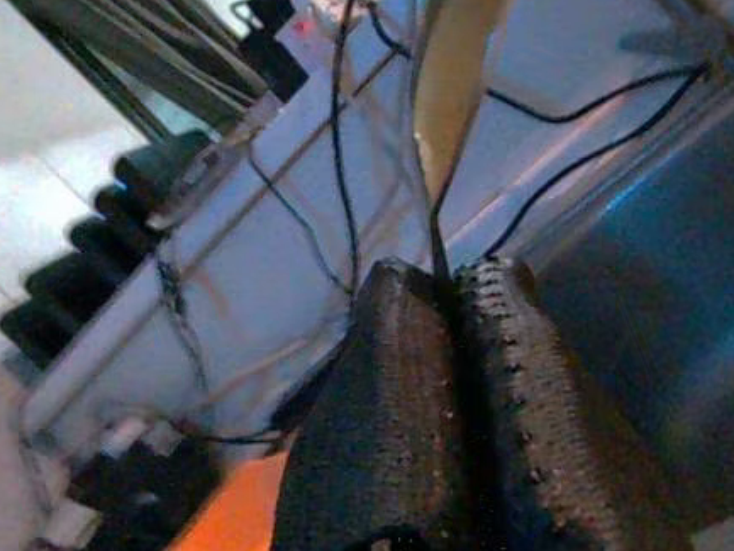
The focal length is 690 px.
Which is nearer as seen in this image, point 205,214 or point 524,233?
point 524,233

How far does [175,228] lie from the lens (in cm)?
68.0

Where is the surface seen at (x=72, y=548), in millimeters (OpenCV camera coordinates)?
(-288, 266, 702)

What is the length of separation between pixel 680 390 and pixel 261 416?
0.431 metres

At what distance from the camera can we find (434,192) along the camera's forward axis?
0.094m

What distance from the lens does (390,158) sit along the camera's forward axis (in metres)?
0.605

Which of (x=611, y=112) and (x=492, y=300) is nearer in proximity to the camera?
(x=492, y=300)

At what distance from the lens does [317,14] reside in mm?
575

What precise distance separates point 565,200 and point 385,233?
0.554 feet

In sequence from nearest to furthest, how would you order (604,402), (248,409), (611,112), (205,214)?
1. (604,402)
2. (611,112)
3. (205,214)
4. (248,409)

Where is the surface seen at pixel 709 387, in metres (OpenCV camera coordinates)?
(0.240, 0.078, 0.475)

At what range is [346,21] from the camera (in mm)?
561

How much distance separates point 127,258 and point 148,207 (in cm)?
8.7

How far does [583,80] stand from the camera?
53.2 cm

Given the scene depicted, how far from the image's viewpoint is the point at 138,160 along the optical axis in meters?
0.739

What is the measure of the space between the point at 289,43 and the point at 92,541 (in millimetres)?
520

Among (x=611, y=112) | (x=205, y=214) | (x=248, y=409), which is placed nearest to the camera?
(x=611, y=112)

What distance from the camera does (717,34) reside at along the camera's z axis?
45.1 centimetres

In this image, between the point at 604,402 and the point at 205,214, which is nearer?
the point at 604,402

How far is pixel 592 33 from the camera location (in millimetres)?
514

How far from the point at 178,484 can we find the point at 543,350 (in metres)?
0.711

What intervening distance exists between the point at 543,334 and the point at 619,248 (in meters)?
0.438

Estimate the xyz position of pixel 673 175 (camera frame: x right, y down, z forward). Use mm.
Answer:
(212, -69, 461)
